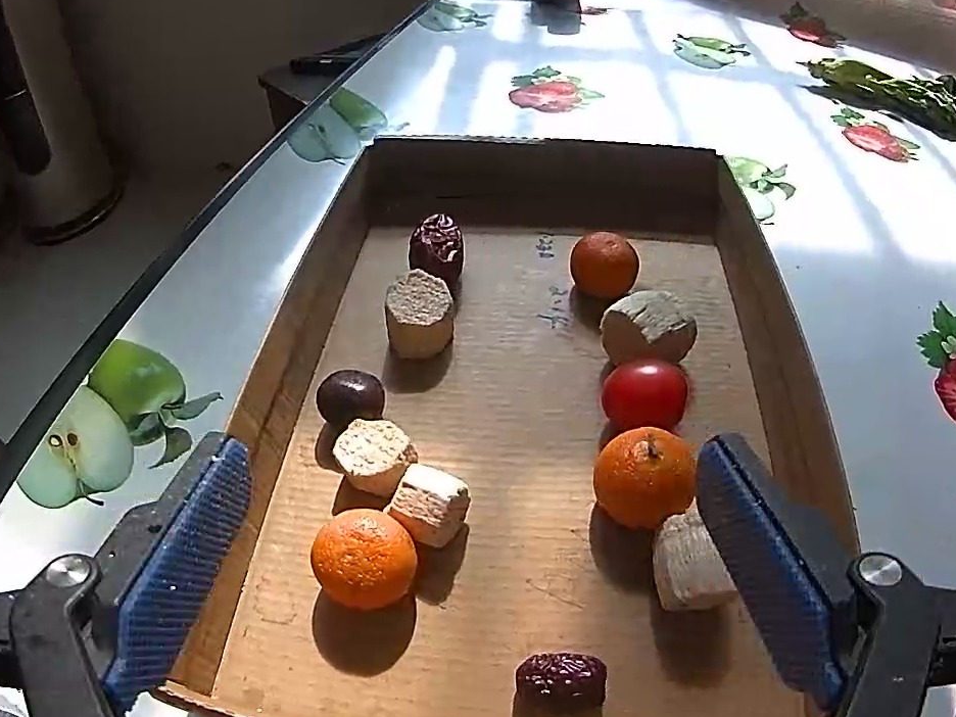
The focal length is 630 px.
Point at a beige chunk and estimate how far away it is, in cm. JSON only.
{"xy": [428, 502], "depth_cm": 18.5}
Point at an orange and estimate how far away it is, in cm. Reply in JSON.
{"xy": [366, 561], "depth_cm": 16.8}
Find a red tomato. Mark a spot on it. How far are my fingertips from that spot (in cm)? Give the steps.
Where the fingertips would meet: at (472, 428), depth ≈ 13.1 cm
Red tomato: at (643, 390), depth ≈ 21.1 cm
Forward = object depth − fingertip depth = 21.1 − 13.1 = 8.0 cm
Right of the fingertips ≈ 6.0 cm
Down from the fingertips ≈ 0.9 cm
Distance = √(forward² + right² + down²) = √(8.0² + 6.0² + 0.9²) = 10.0 cm
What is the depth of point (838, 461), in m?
0.171
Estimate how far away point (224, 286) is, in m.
0.287
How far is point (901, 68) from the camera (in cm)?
52.5
